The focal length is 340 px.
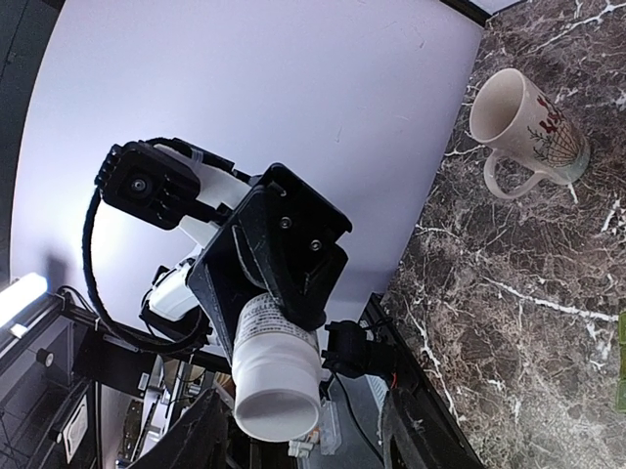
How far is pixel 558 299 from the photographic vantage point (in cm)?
29.2

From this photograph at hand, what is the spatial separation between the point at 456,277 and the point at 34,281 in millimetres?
852

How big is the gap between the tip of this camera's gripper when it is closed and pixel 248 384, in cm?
1.9

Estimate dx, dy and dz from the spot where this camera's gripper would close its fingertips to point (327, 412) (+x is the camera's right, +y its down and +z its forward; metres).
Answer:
(0.055, 0.371, 0.629)

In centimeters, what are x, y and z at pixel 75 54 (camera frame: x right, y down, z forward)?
(-50.5, -40.1, 54.8)

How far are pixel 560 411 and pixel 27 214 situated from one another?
1.036m

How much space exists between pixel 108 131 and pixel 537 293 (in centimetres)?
80.3

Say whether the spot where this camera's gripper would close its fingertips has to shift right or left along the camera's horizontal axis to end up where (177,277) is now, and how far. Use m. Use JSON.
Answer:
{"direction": "left", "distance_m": 0.155}

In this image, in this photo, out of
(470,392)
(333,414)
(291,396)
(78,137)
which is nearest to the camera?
(291,396)

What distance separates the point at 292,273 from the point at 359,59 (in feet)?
1.972

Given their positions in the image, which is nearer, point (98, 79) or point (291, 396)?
point (291, 396)

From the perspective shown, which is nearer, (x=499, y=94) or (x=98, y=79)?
(x=499, y=94)

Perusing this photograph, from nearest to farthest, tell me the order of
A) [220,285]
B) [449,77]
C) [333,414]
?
[220,285] < [449,77] < [333,414]

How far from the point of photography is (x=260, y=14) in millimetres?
581

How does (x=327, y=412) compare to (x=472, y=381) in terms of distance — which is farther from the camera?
(x=327, y=412)

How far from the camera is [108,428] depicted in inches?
160.01

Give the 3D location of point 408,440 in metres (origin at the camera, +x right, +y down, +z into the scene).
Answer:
(0.027, 0.052, 0.072)

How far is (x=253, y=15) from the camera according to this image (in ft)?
1.904

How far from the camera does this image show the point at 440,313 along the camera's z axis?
503 mm

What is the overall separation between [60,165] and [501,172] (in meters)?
0.875

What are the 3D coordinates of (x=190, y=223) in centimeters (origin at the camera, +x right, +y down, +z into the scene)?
(-7.2, -0.8, 20.4)

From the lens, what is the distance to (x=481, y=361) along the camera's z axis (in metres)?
0.377

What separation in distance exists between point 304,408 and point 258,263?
0.231 feet

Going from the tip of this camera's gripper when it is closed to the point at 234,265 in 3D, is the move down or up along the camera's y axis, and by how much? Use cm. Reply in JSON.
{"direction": "up", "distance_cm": 3.5}

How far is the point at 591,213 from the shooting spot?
0.902 ft

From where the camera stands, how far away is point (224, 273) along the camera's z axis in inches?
7.22

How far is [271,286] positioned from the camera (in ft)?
0.449
